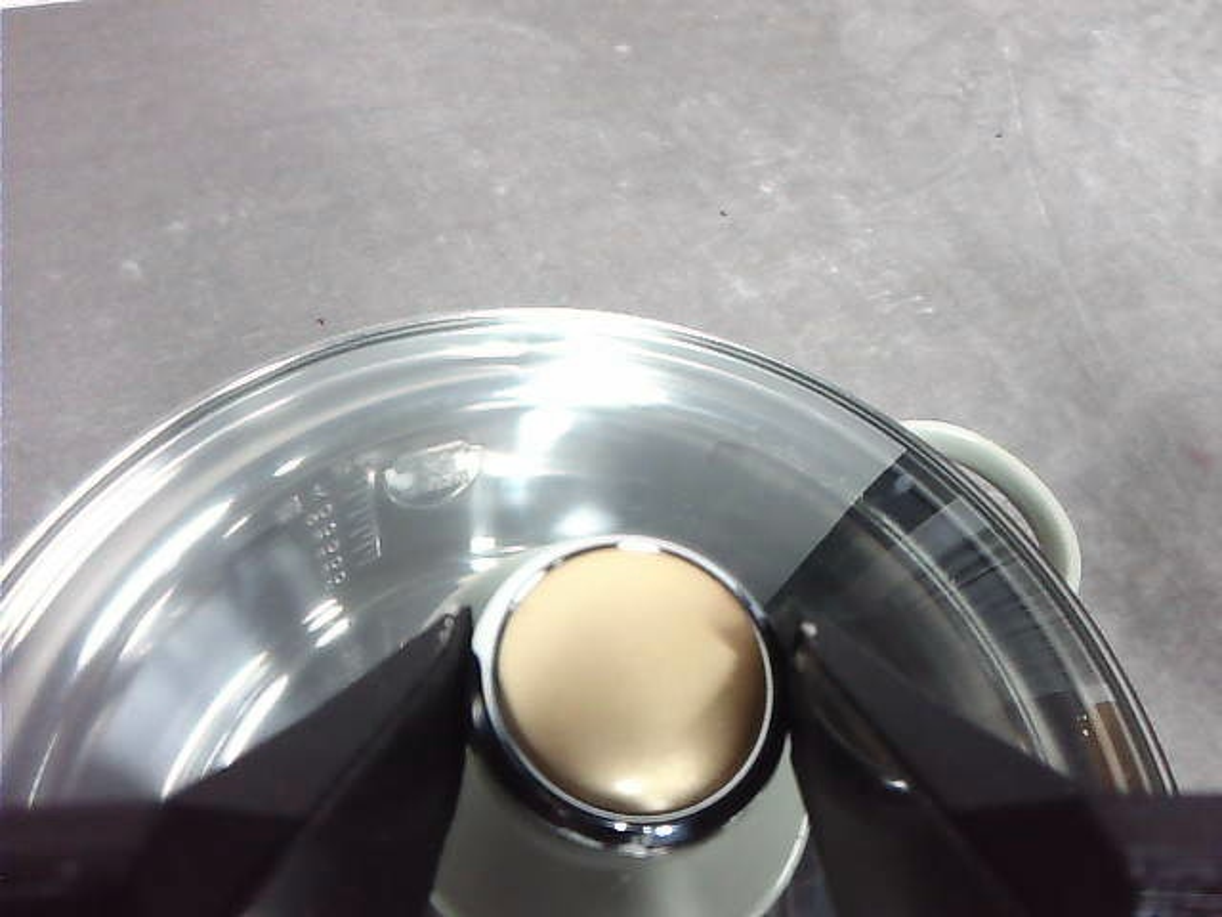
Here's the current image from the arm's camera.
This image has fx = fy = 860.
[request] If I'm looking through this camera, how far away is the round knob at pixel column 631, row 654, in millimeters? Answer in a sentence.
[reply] Measured from the camera, the round knob at pixel column 631, row 654 is 119 millimeters away.
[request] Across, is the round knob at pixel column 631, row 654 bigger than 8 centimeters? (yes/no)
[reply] No
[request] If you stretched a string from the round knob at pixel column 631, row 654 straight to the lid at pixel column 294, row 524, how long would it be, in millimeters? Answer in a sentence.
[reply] The distance from the round knob at pixel column 631, row 654 to the lid at pixel column 294, row 524 is 126 millimeters.
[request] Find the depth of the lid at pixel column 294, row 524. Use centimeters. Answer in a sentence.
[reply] The z-distance from the camera to the lid at pixel column 294, row 524 is 21 centimeters.
